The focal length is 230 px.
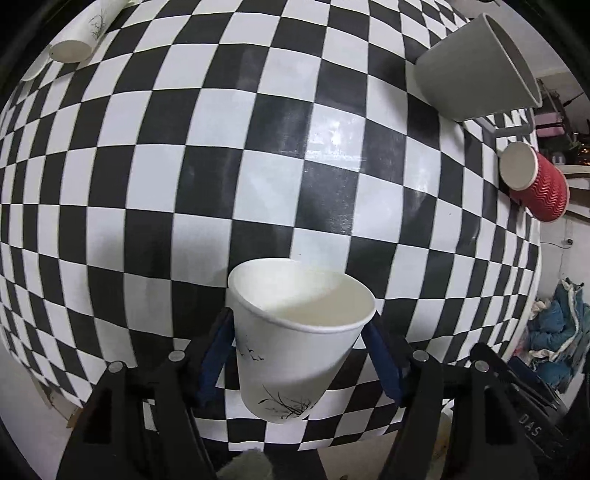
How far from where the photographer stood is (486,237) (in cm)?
17.9

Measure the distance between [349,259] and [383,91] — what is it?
5.25 inches

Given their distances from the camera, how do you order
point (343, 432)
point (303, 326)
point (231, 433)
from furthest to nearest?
1. point (343, 432)
2. point (231, 433)
3. point (303, 326)

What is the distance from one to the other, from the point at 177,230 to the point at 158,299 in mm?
50

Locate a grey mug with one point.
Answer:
[475, 70]

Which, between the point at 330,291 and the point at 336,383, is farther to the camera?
the point at 336,383

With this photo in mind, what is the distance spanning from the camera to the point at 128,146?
109 mm

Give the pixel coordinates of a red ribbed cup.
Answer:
(534, 181)

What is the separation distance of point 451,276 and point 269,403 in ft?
0.603

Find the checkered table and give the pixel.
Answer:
(257,147)

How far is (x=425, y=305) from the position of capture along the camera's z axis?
6.80 inches

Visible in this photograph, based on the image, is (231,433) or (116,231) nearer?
(116,231)

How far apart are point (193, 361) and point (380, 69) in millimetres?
221

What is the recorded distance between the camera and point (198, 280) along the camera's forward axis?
0.134 meters

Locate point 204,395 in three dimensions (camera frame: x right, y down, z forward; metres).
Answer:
(-0.032, 0.049, 0.061)

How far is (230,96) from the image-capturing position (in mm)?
117

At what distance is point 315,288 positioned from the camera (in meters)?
0.132

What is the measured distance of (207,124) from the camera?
0.118 m

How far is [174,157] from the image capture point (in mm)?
118

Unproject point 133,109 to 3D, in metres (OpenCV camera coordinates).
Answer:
(-0.114, -0.098, 0.104)

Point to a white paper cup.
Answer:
(295, 343)
